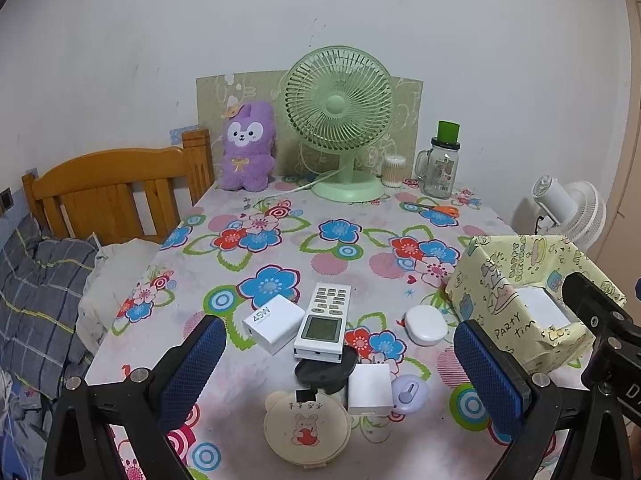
If the camera's view of one object were obstructed by the other after lining them up, which would be getting obstructed, the remote control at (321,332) or the desk fan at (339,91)?
1. the remote control
2. the desk fan
=> 2. the desk fan
Suppose one were moved onto the camera's line of sight to the other, both keeping their distances. Which of the remote control or the desk fan would be blocked?
1. the desk fan
2. the remote control
=> 1. the desk fan
